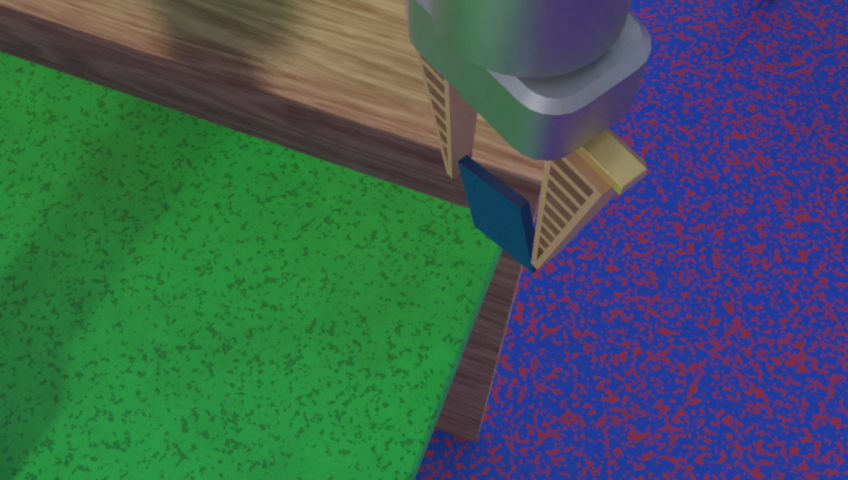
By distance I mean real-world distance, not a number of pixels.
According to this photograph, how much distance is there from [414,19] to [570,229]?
4.39 inches

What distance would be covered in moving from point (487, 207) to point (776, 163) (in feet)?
3.424

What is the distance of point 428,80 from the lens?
44.5 centimetres

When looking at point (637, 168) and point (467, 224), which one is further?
point (467, 224)

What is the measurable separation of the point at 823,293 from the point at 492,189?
98.5 cm

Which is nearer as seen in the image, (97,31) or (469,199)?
(469,199)

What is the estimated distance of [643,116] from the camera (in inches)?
57.02

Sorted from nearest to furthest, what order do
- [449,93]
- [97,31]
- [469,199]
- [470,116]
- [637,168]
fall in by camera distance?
[637,168] < [449,93] < [470,116] < [469,199] < [97,31]

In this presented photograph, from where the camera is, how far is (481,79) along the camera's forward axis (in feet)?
1.151

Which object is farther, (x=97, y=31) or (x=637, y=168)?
(x=97, y=31)

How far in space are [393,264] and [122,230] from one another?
0.579ft

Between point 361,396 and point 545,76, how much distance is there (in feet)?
0.973

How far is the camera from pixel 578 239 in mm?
1342

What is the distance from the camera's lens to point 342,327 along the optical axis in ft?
1.960

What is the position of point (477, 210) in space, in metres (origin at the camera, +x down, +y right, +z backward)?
(-0.015, 0.028, -0.508)

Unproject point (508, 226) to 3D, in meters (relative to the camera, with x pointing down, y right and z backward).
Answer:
(-0.007, 0.042, -0.485)

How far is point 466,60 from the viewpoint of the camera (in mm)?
352

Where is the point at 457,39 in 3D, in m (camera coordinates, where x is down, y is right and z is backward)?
(-0.069, 0.011, -0.332)

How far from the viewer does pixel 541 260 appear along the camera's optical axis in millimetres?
465

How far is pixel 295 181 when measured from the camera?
0.648 metres

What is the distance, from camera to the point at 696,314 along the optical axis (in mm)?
1292

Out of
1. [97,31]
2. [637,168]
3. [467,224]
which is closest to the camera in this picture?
[637,168]

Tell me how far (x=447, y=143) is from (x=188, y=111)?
35.8 cm
